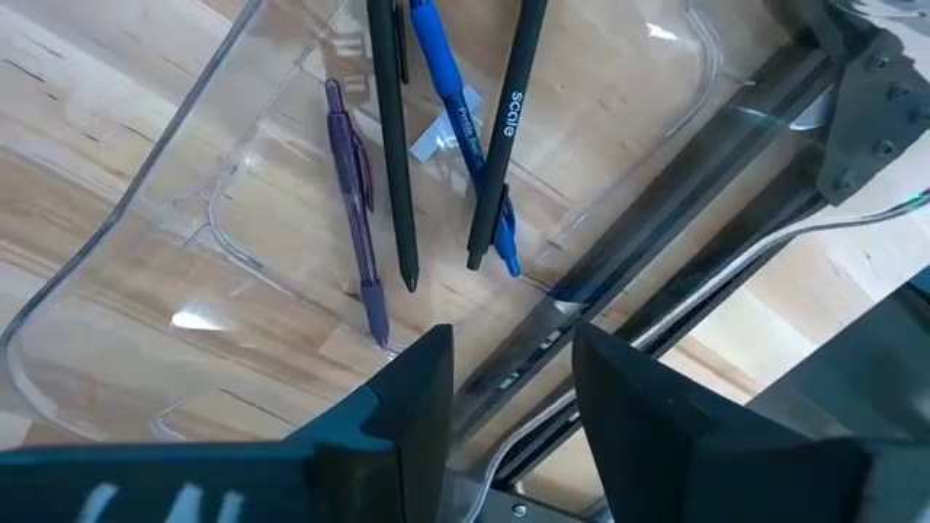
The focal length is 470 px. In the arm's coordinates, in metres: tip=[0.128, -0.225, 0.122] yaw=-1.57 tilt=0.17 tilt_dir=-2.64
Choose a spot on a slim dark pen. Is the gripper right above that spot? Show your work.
Slim dark pen: at (491, 195)
Where the gripper would land: (474, 169)
Gap right in the image ≈ 0.007 m
Gap up in the image ≈ -0.010 m
Image right, in the arm's axes = (cos(yaw), sin(yaw)) = (cos(-1.57), sin(-1.57)) = (0.001, -1.000)
Image up, in the arm's axes = (-sin(yaw), cos(yaw)) = (1.000, 0.001)
Move = gap right * image right + gap up * image up = 0.007 * (0.001, -1.000) + (-0.010) * (1.000, 0.001) = (-0.010, -0.007) m
Goal = tip + move = (0.128, -0.225) + (-0.010, -0.007) = (0.118, -0.232) m
Length of the move = sqrt((-0.010)^2 + (-0.007)^2) = 0.012 m
Lined up (within 0.02 m)? 0.012 < 0.02, so yes
